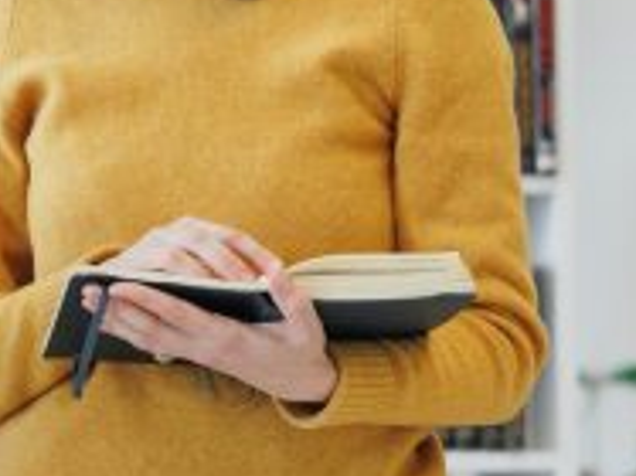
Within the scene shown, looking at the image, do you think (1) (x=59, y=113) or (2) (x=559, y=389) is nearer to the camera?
(1) (x=59, y=113)

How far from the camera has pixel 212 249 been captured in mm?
1444

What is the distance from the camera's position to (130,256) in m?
1.47

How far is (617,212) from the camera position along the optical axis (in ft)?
21.9

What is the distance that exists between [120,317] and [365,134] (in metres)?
0.25

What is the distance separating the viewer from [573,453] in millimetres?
2919

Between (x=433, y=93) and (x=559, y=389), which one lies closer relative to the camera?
(x=433, y=93)

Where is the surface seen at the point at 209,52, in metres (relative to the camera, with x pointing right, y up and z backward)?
(-0.08, 0.13, -1.60)

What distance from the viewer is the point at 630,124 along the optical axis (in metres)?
6.52

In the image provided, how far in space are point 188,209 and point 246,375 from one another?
15cm

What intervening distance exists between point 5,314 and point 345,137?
269 mm

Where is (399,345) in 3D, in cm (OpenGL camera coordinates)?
(5, -7, -153)

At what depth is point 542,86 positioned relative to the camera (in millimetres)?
2919

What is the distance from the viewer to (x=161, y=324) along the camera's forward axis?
1460mm

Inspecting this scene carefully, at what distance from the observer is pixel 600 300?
6714mm

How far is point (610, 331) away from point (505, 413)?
199 inches

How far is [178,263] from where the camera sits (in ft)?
4.74

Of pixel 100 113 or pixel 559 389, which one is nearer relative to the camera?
pixel 100 113

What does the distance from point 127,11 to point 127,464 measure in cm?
34

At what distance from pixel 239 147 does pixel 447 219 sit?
0.50 ft

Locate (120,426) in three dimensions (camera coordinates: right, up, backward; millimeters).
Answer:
(-138, -132, -1568)
